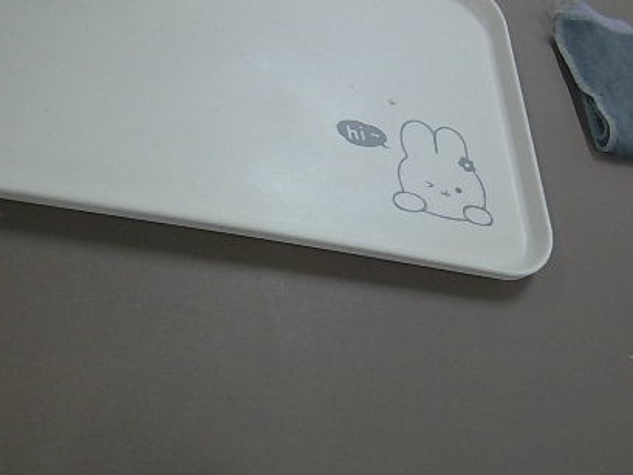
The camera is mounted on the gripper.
Q: How far back from the lens is the spot at column 418, row 375? Report lengths in mm. Return JSON.
A: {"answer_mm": 318}
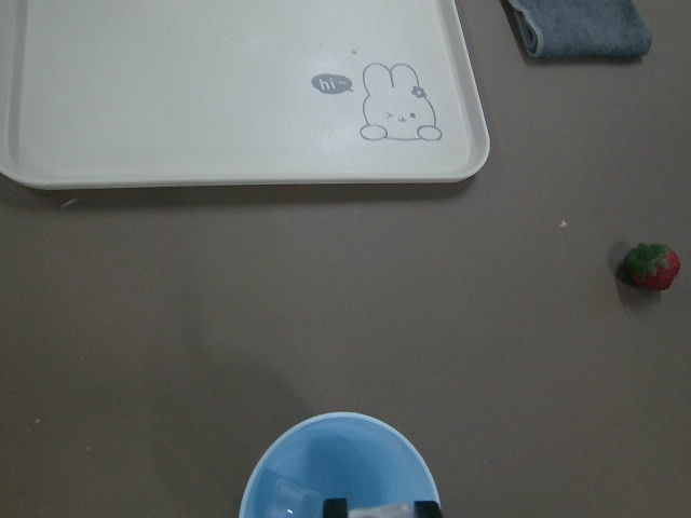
Q: How far back from the lens is the spot at column 54, row 174? Report lengths in mm. Return JSON.
A: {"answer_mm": 279}
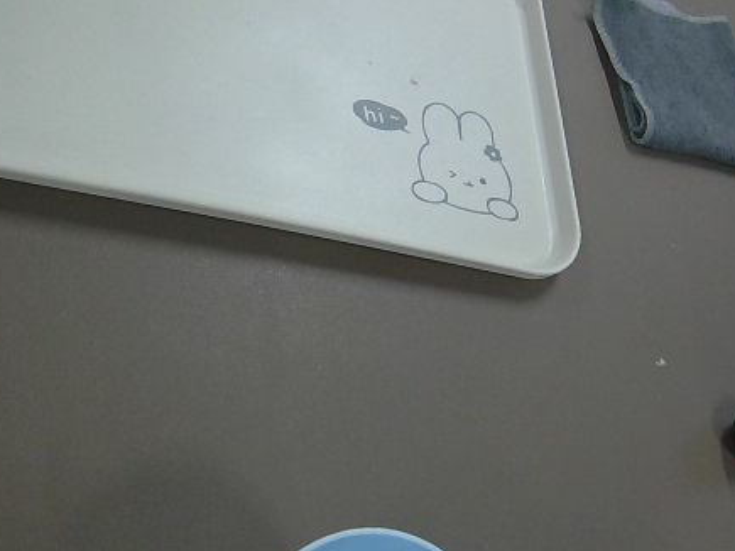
Q: How far back from the lens is the spot at column 519, row 195? Report lengths in mm. Return JSON.
A: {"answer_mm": 400}
